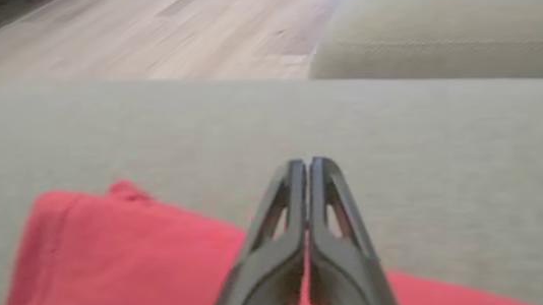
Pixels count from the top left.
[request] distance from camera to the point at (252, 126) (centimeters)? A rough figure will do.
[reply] about 33cm
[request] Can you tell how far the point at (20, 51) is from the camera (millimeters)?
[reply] about 1809mm
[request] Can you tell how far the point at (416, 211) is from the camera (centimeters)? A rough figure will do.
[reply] about 23cm
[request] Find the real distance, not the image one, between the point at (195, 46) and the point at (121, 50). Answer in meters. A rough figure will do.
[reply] about 0.28m
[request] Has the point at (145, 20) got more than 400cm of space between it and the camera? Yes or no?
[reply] no
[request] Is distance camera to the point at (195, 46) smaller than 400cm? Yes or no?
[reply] yes
